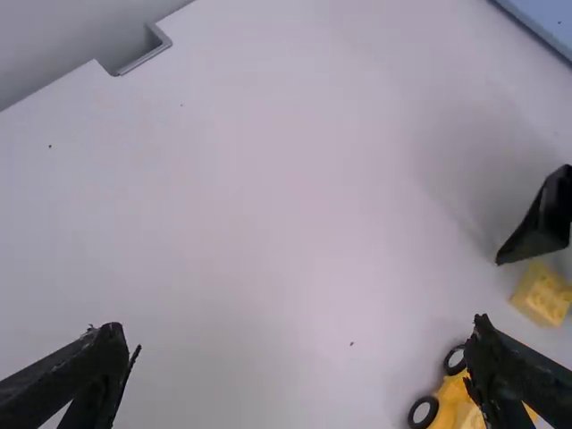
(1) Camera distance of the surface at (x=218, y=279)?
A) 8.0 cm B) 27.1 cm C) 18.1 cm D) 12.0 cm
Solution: B
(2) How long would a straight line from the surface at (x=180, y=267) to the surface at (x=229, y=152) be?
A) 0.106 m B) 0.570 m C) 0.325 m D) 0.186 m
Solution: A
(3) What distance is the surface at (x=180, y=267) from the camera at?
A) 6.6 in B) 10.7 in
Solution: B
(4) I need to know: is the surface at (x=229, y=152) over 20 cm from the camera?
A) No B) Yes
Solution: B
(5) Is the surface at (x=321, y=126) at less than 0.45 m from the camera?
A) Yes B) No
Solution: A
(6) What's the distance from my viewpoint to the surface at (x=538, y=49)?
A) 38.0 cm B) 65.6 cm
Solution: A
